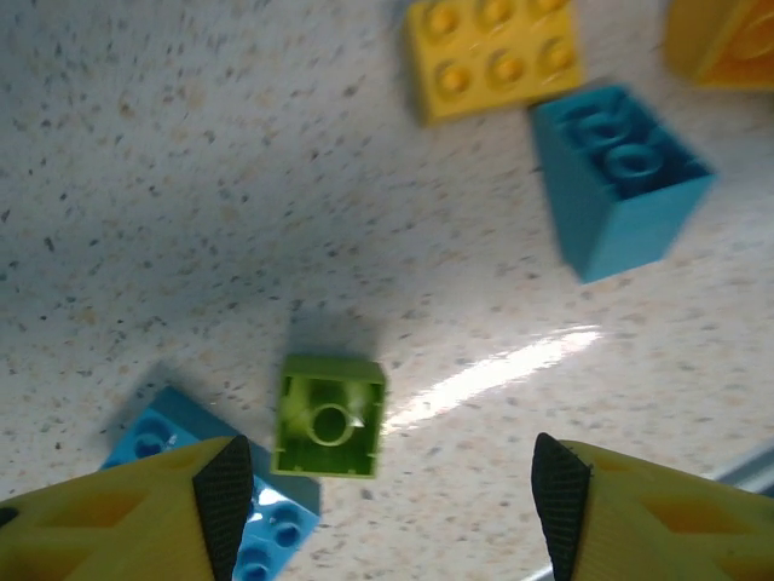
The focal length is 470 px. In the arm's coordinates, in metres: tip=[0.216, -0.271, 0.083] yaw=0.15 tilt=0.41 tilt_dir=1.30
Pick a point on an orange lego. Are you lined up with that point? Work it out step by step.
Orange lego: at (492, 55)
Spot straight below the gripper: (365, 389)
Error right in the image ~ 0.036 m
Error up in the image ~ 0.097 m
Image right, in the arm's axes = (cos(yaw), sin(yaw)) = (cos(0.15), sin(0.15)) = (0.989, 0.149)
Image up, in the arm's axes = (-sin(yaw), cos(yaw)) = (-0.149, 0.989)
Move = error right * image right + error up * image up = 0.036 * (0.989, 0.149) + 0.097 * (-0.149, 0.989) = (0.021, 0.101) m
Goal = tip + move = (0.216, -0.271) + (0.021, 0.101) = (0.237, -0.170) m
Distance to move = sqrt(0.021**2 + 0.101**2) = 0.103 m
Lined up (within 0.02 m)? 0.103 >= 0.02, so no
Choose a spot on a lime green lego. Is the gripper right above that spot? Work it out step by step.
Lime green lego: at (328, 418)
Spot straight below the gripper: (365, 389)
Error right in the image ~ -0.012 m
Error up in the image ~ -0.010 m
Image right, in the arm's axes = (cos(yaw), sin(yaw)) = (cos(0.15), sin(0.15)) = (0.989, 0.149)
Image up, in the arm's axes = (-sin(yaw), cos(yaw)) = (-0.149, 0.989)
Move = error right * image right + error up * image up = -0.012 * (0.989, 0.149) + (-0.010) * (-0.149, 0.989) = (-0.010, -0.012) m
Goal = tip + move = (0.216, -0.271) + (-0.010, -0.012) = (0.206, -0.283) m
Distance to move = sqrt((-0.010)**2 + (-0.012)**2) = 0.016 m
Lined up (within 0.02 m)? 0.016 < 0.02, so yes
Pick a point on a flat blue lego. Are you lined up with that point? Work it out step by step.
Flat blue lego: at (264, 524)
Spot straight below the gripper: (365, 389)
Error right in the image ~ -0.032 m
Error up in the image ~ -0.043 m
Image right, in the arm's axes = (cos(yaw), sin(yaw)) = (cos(0.15), sin(0.15)) = (0.989, 0.149)
Image up, in the arm's axes = (-sin(yaw), cos(yaw)) = (-0.149, 0.989)
Move = error right * image right + error up * image up = -0.032 * (0.989, 0.149) + (-0.043) * (-0.149, 0.989) = (-0.025, -0.047) m
Goal = tip + move = (0.216, -0.271) + (-0.025, -0.047) = (0.191, -0.318) m
Distance to move = sqrt((-0.025)**2 + (-0.047)**2) = 0.053 m
Lined up (within 0.02 m)? 0.053 >= 0.02, so no
